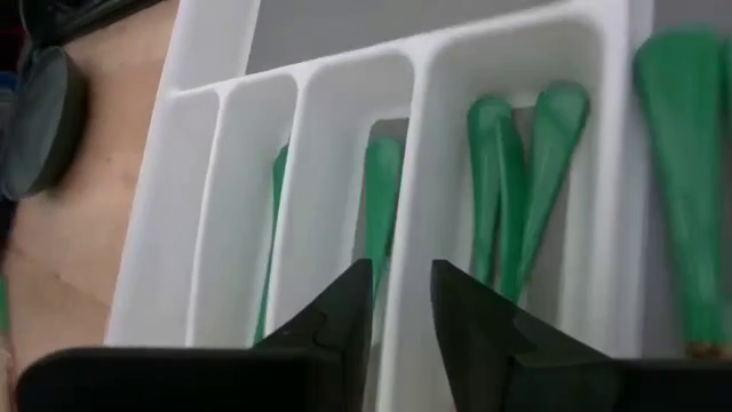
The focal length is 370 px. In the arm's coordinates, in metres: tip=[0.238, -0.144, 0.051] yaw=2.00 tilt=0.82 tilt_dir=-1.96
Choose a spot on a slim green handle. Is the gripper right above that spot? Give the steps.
Slim green handle: at (384, 152)
Going straight down, the gripper lands at: (466, 275)
Error right in the image ≈ -0.036 m
Error up in the image ≈ 0.058 m
Image right, in the arm's axes = (cos(yaw), sin(yaw)) = (cos(2.00), sin(2.00)) = (-0.416, 0.909)
Image up, in the arm's axes = (-sin(yaw), cos(yaw)) = (-0.909, -0.416)
Move = error right · image right + error up · image up = -0.036 · (-0.416, 0.909) + 0.058 · (-0.909, -0.416) = (-0.038, -0.057) m
Goal = tip + move = (0.238, -0.144) + (-0.038, -0.057) = (0.200, -0.201) m
Length of the move = √((-0.038)² + (-0.057)²) = 0.069 m
Lined up (within 0.02 m)? 0.069 ≥ 0.02, so no
